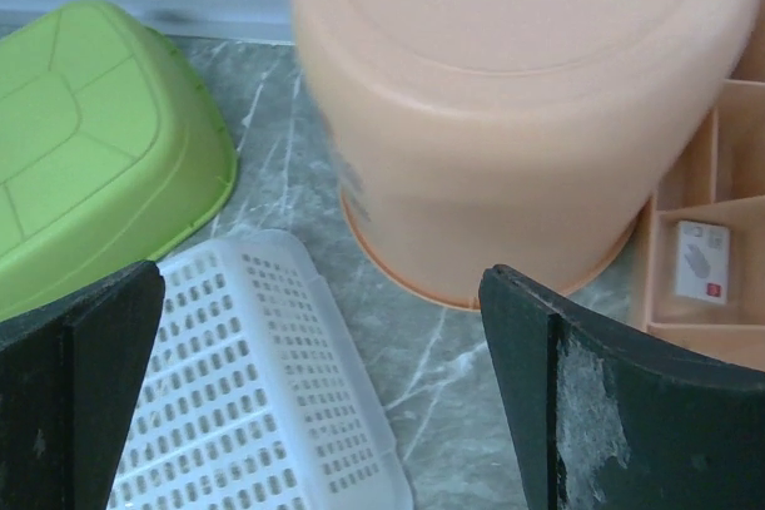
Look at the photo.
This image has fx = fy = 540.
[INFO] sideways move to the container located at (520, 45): Right 0.076 m
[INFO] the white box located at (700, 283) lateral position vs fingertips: Right 0.242 m
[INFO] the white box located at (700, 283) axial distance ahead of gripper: 0.110 m
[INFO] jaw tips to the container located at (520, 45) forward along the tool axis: 0.104 m
